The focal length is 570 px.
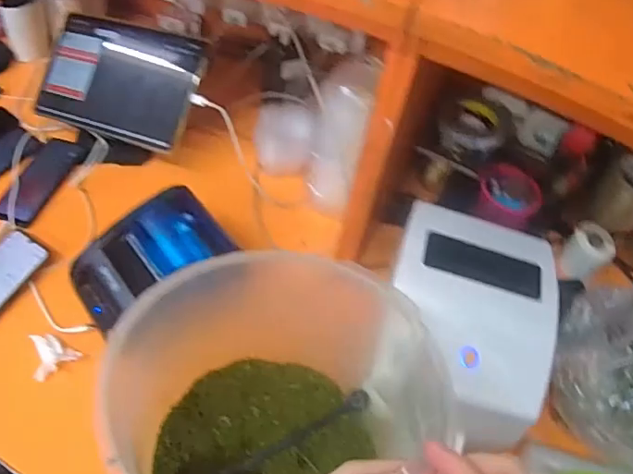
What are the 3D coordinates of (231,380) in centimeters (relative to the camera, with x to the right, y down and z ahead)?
(-8.4, 14.0, 54.3)

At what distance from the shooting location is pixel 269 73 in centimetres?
89.0

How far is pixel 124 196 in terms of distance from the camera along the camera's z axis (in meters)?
0.758

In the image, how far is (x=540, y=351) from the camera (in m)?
0.513

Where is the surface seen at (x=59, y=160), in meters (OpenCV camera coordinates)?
(-0.387, -0.119, 0.795)

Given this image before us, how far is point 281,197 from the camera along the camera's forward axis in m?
0.811

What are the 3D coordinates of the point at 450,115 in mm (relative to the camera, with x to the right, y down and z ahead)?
(209, -192, 864)

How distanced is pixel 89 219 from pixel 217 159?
0.207 metres

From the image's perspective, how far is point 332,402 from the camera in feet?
1.765

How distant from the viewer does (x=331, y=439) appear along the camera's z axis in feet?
1.709

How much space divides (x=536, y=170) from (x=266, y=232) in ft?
1.366

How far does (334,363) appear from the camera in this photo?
1.801ft

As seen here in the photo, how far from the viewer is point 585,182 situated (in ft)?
2.654

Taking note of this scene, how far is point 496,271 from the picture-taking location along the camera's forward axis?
56.3 cm

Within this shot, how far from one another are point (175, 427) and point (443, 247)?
0.322m
